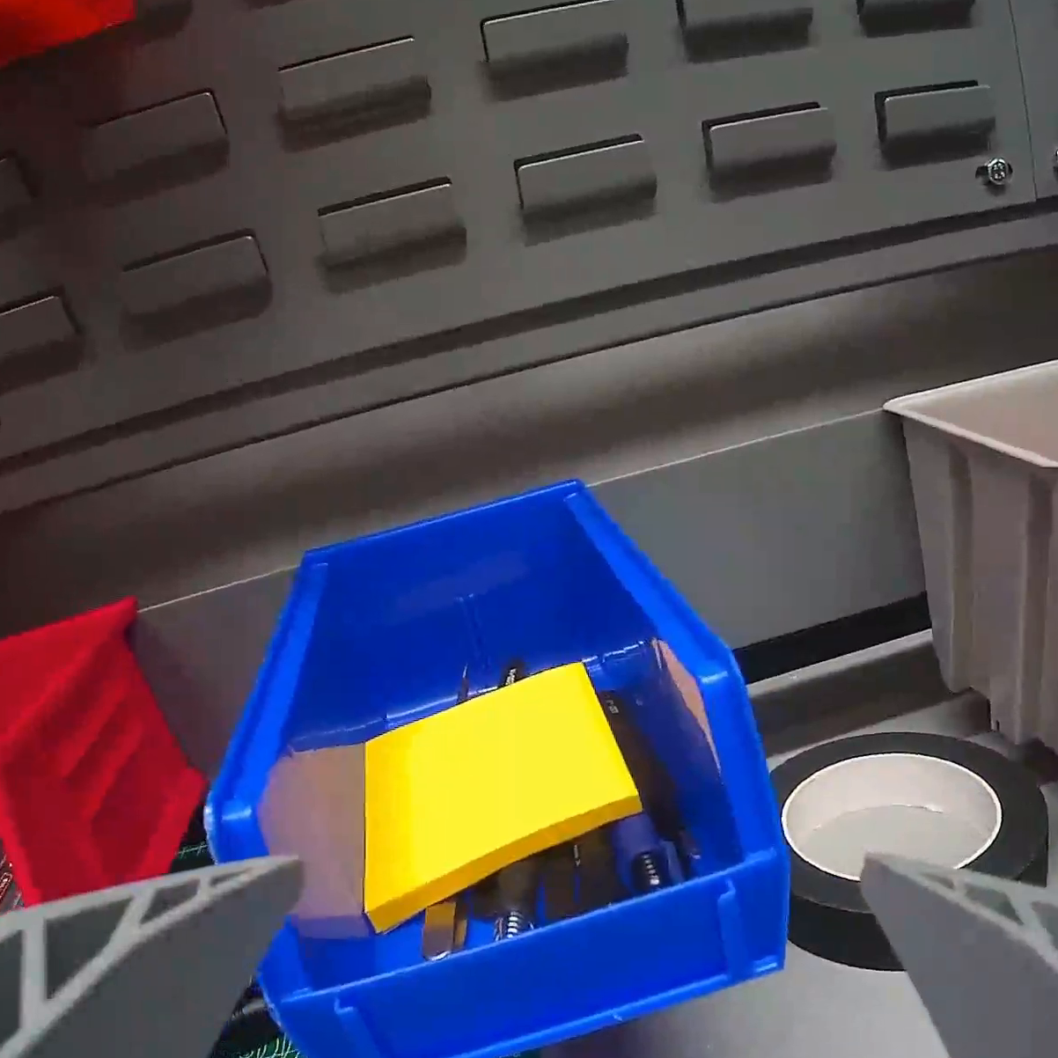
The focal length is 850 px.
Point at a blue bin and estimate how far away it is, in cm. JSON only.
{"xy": [396, 618], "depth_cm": 31.1}
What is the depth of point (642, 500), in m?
0.320
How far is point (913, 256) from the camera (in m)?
0.341
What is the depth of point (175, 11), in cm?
26.1
